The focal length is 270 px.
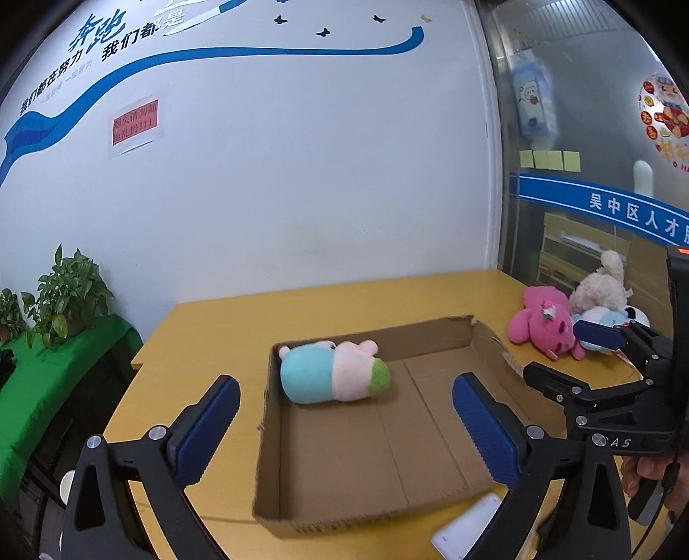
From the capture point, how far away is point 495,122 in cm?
79.7

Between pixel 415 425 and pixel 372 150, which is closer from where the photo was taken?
pixel 415 425

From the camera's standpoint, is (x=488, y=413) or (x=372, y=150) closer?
(x=488, y=413)

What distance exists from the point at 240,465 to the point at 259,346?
0.34 m

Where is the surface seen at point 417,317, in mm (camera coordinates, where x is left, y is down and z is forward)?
(-205, 51, 729)

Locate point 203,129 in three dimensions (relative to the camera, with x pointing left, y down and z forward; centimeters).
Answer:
(48.1, -57.7, 67.3)

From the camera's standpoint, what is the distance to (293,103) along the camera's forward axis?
0.70m

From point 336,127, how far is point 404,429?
881mm

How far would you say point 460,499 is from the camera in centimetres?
23.8

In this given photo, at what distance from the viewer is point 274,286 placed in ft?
3.13

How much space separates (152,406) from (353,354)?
445mm

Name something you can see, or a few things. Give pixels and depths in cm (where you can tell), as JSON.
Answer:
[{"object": "green-covered table", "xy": [52, 371]}, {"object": "cream plush", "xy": [603, 287]}, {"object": "shallow cardboard box", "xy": [435, 340], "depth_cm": 55.7}, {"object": "light blue plush", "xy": [603, 319]}, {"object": "pink plush", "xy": [545, 328], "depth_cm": 48.4}]

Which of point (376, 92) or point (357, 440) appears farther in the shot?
point (376, 92)

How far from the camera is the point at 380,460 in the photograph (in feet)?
1.09

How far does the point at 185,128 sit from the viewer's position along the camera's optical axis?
652 mm

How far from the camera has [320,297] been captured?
88.6 centimetres

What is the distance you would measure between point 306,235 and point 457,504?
0.86 m

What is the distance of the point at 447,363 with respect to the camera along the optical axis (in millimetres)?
525
